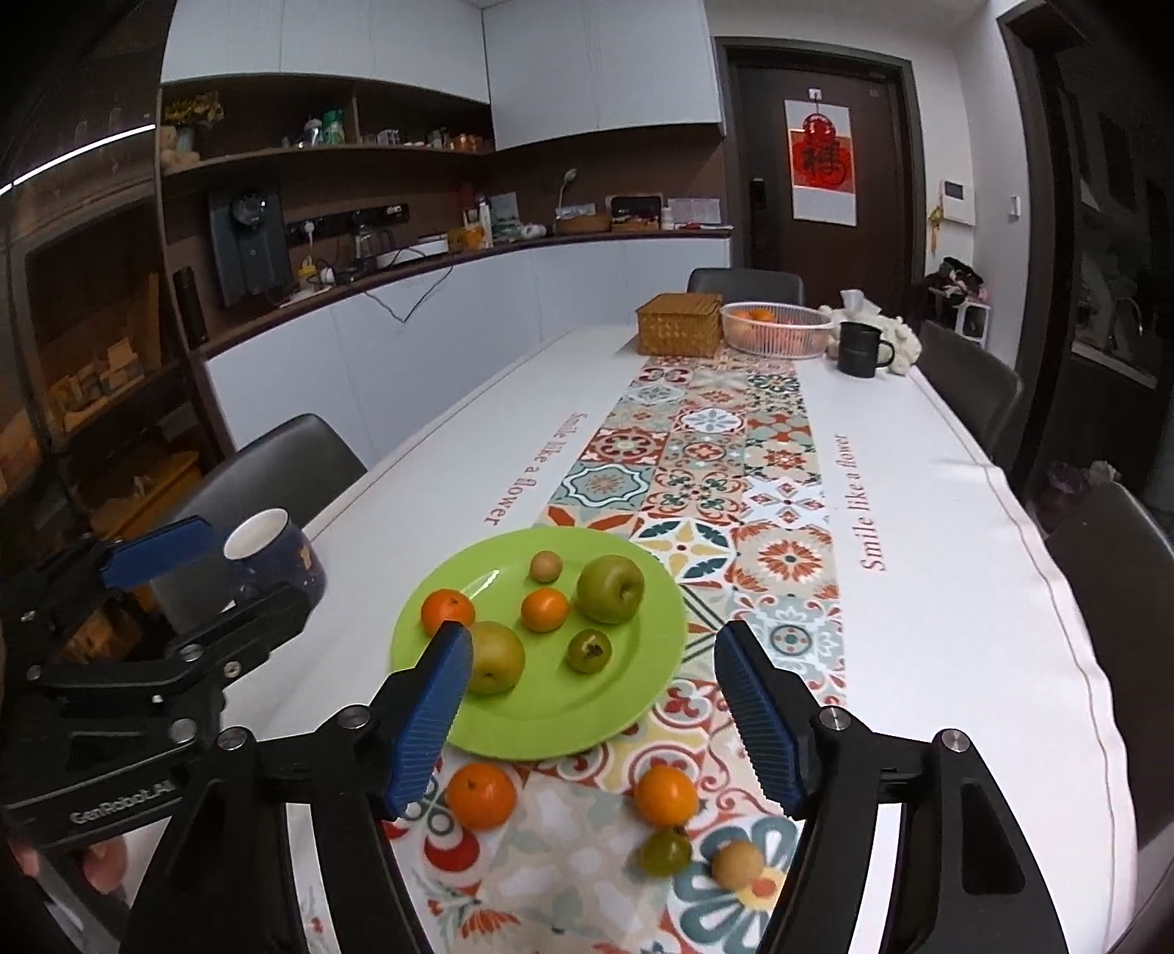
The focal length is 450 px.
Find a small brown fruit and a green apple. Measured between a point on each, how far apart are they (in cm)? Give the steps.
Small brown fruit: at (737, 862), depth ≈ 16.6 cm
Green apple: at (610, 588), depth ≈ 31.5 cm
Offset across the image ≈ 13.5 cm
Depth offset = 31.5 - 16.6 = 14.9 cm
Straight-line distance = sqrt(offset across the image^2 + depth offset^2) = sqrt(13.5^2 + 14.9^2) = 20.1 cm
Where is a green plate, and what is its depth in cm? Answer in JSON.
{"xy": [623, 706], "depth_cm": 26.3}
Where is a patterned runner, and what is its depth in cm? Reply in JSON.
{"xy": [704, 469], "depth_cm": 51.8}
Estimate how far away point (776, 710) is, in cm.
8.1
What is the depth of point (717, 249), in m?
1.65
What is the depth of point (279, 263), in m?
1.04
